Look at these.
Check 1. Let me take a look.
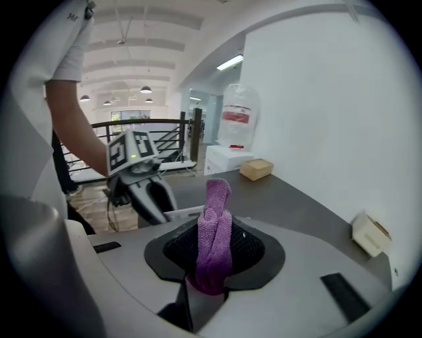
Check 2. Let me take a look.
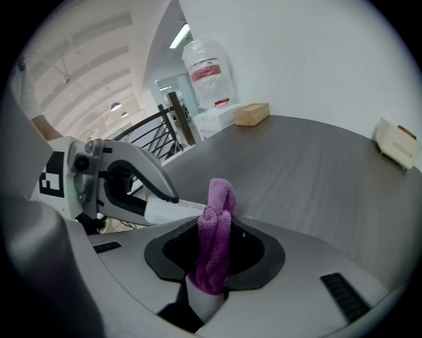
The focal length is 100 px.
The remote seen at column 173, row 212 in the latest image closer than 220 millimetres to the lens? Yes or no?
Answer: yes
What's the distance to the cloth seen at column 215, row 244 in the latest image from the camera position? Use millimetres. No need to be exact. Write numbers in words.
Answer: eighty-one millimetres
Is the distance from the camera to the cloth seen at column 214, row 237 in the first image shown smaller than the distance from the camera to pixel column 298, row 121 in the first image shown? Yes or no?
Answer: yes
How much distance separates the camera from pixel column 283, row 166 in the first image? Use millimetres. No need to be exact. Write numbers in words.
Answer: five hundred eighty millimetres
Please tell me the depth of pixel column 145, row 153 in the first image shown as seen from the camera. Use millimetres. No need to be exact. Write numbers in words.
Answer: one hundred sixty-three millimetres
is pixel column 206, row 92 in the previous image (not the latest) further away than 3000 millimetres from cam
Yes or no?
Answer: yes
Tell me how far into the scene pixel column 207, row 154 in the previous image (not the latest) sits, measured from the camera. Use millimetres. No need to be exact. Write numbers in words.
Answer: eight hundred seventeen millimetres
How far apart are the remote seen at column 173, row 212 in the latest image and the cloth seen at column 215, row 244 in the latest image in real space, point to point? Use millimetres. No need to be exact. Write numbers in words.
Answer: fifty-four millimetres
